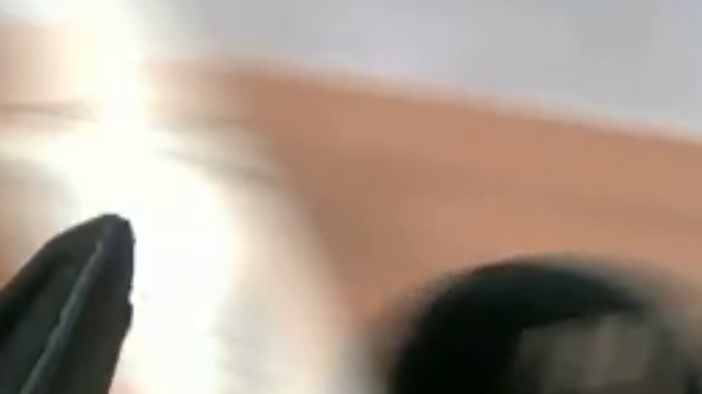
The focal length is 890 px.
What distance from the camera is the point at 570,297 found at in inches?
14.43

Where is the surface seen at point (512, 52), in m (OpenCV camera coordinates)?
(0.145, -0.128, 0.805)

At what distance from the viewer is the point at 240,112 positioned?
932 mm

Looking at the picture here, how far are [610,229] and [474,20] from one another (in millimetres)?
225

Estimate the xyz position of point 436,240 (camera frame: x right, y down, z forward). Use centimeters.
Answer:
(7.2, 3.7, 74.4)

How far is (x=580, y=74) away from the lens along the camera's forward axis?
2.576ft

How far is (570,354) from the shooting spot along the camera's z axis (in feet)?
1.137

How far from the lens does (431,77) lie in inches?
34.05

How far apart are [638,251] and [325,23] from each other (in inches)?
14.96

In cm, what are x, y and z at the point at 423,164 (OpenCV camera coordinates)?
(6.7, -2.9, 82.8)

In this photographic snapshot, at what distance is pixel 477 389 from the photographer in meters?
0.346

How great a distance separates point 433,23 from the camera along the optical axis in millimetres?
827

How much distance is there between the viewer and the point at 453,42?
83.0cm

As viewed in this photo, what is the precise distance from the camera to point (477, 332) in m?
0.364

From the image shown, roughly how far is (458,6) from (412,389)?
0.519 metres

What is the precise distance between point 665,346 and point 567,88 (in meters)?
0.490

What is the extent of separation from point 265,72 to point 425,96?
18.5 cm

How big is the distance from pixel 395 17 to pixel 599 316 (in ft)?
1.754
